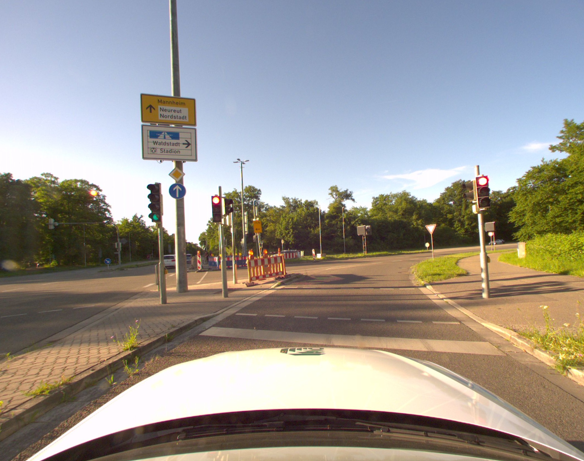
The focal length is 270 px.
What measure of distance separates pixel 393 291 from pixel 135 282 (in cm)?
1368

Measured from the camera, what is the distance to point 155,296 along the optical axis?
9.33m

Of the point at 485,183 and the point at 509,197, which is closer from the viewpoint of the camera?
the point at 485,183

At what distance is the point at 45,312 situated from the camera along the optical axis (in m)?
7.30

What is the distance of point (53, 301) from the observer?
9155 mm

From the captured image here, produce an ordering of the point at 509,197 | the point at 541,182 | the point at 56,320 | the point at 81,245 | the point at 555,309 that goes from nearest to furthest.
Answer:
the point at 555,309
the point at 56,320
the point at 541,182
the point at 509,197
the point at 81,245

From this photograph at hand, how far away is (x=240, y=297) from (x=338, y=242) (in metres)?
53.1

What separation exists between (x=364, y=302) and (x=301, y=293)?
2.25m

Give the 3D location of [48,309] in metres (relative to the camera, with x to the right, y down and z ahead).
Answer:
(-7.10, 2.29, 7.91)

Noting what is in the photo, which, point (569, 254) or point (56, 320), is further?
point (569, 254)

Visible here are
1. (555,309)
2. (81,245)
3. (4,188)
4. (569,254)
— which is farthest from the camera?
(81,245)

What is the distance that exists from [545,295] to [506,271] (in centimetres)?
573

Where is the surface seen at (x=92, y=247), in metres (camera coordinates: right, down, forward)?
(-47.85, 4.21, 65.44)

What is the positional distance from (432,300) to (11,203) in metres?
62.5

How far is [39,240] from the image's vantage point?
5220 cm

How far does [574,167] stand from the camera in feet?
66.2

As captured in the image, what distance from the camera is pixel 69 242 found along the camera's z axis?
5790 centimetres

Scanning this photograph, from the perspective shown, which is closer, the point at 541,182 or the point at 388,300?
the point at 388,300

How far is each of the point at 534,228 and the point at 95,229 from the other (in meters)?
81.7

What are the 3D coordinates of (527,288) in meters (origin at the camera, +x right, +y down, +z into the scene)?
(6.81, 1.65, 7.46)

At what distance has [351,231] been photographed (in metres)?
65.3

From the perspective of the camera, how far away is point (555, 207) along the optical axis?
2028 cm

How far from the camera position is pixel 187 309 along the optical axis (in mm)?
6830
